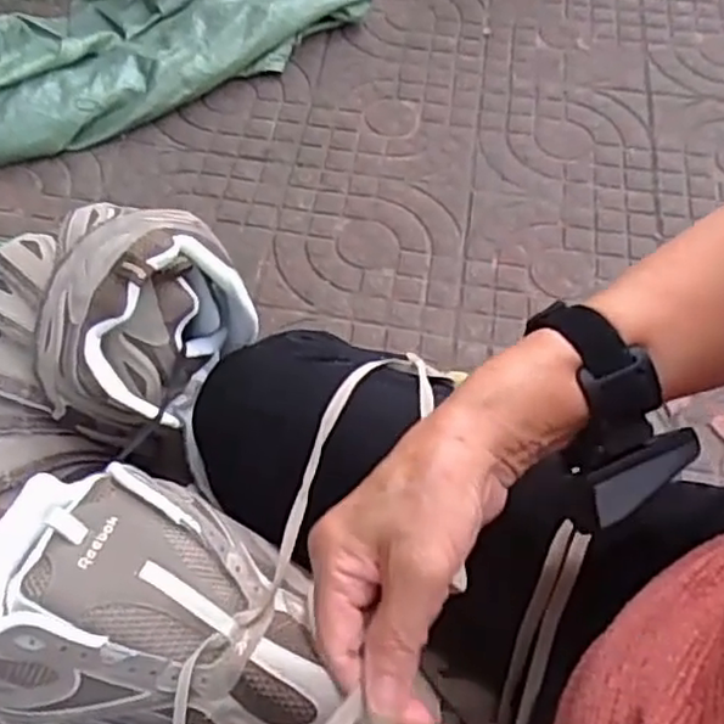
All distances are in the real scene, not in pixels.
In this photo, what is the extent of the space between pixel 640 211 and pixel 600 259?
0.354ft

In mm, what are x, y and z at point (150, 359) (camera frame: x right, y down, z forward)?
(-150, -2, 554)

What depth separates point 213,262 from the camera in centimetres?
54.0

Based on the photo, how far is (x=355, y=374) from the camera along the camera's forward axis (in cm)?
53.1

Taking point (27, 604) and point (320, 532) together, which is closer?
point (320, 532)

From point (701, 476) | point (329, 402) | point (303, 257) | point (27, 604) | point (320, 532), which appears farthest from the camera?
point (303, 257)

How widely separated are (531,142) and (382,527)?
0.940 m

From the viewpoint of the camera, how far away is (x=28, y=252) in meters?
0.565

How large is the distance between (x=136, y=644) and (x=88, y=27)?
3.501 feet

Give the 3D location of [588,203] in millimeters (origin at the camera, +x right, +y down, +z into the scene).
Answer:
(302, -215, 1111)

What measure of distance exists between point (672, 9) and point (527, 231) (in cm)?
55.9

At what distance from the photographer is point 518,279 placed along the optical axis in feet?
3.410

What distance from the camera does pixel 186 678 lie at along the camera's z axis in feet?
1.407

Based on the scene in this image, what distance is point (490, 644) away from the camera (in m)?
0.525

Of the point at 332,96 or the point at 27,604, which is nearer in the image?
the point at 27,604

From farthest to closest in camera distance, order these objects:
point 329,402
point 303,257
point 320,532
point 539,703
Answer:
point 303,257
point 329,402
point 539,703
point 320,532

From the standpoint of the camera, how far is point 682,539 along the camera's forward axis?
0.457m

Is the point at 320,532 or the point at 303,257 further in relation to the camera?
the point at 303,257

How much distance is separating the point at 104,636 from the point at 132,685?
3.2 centimetres

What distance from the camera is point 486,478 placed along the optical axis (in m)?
0.356

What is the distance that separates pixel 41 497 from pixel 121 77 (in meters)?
0.778

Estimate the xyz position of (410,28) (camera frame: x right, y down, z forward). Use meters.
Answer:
(0.077, -0.539, 1.285)

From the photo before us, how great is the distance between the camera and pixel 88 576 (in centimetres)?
42.3
